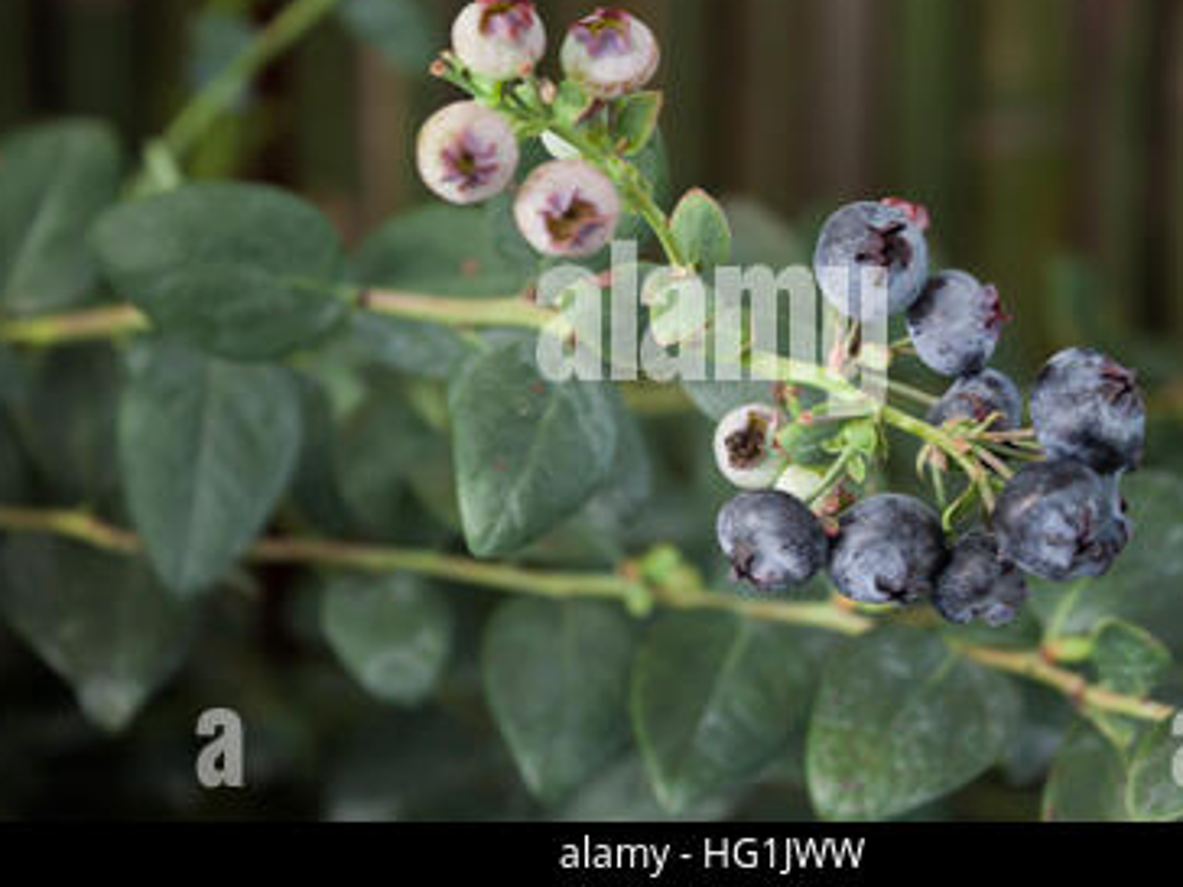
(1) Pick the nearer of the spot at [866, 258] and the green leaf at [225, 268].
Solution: the spot at [866, 258]
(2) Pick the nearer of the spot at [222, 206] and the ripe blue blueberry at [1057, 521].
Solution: the ripe blue blueberry at [1057, 521]
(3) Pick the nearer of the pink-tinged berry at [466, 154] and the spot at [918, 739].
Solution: the pink-tinged berry at [466, 154]
